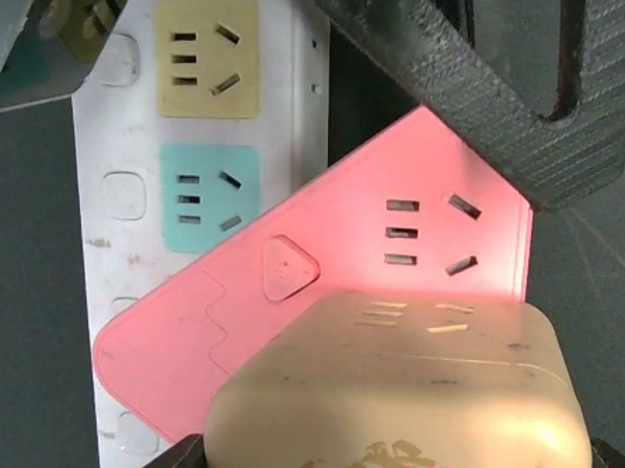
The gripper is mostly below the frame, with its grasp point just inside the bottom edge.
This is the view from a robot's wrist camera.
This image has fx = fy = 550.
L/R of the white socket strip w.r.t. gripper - left
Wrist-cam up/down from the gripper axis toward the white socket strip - up
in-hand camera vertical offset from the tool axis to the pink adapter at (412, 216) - up by 0.030 meters
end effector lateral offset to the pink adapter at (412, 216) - right by 0.004 meters
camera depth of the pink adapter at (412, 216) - 0.124 meters
